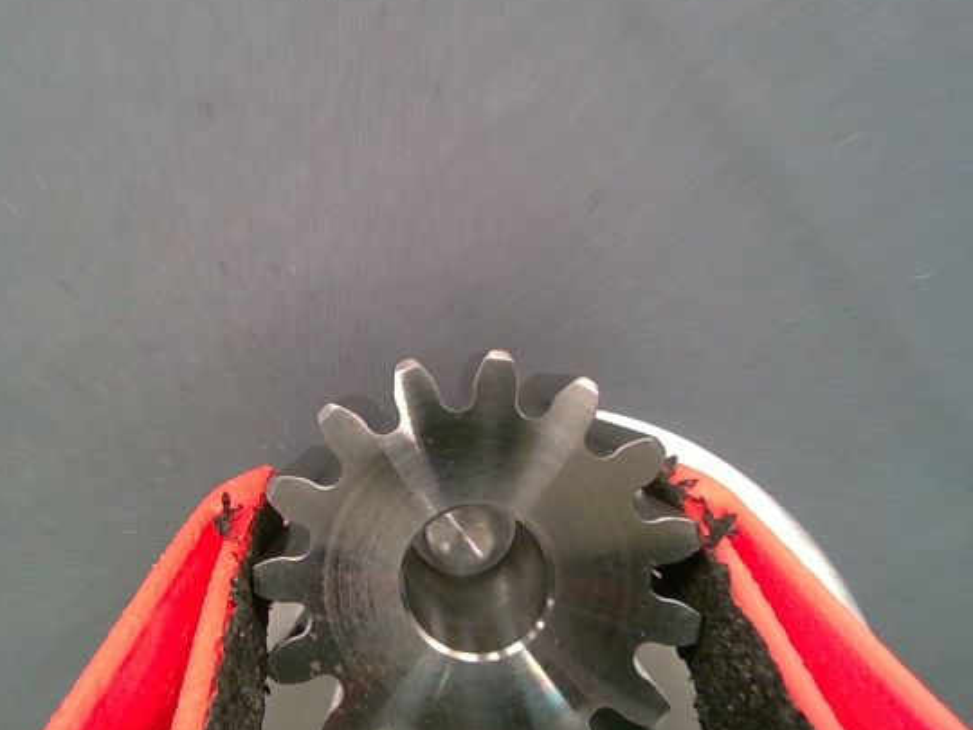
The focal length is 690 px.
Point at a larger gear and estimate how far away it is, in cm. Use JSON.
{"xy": [451, 651], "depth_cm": 7.3}
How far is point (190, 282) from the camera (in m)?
0.135
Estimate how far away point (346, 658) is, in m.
0.074
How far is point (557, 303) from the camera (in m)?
0.136
